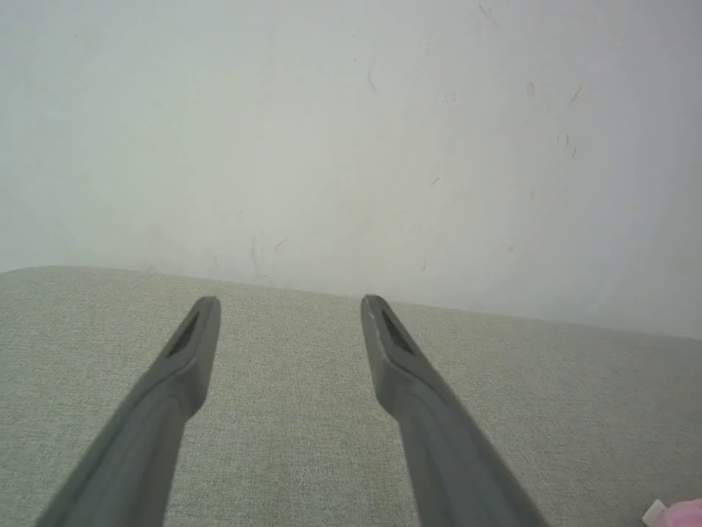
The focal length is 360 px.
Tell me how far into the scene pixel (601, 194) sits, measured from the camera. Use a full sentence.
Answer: Seen from the camera, pixel (601, 194) lies at a depth of 56.1 centimeters.
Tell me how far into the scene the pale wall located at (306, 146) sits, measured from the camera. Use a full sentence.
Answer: Seen from the camera, the pale wall located at (306, 146) lies at a depth of 46.4 centimeters.
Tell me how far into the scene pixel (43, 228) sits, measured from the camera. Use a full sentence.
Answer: Seen from the camera, pixel (43, 228) lies at a depth of 45.9 centimeters.
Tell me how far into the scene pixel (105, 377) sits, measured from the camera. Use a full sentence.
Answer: Seen from the camera, pixel (105, 377) lies at a depth of 23.1 centimeters.
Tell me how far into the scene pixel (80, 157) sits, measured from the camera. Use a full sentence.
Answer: Seen from the camera, pixel (80, 157) lies at a depth of 42.2 centimeters.
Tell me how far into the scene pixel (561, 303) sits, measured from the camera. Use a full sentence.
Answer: Seen from the camera, pixel (561, 303) lies at a depth of 65.6 centimeters.
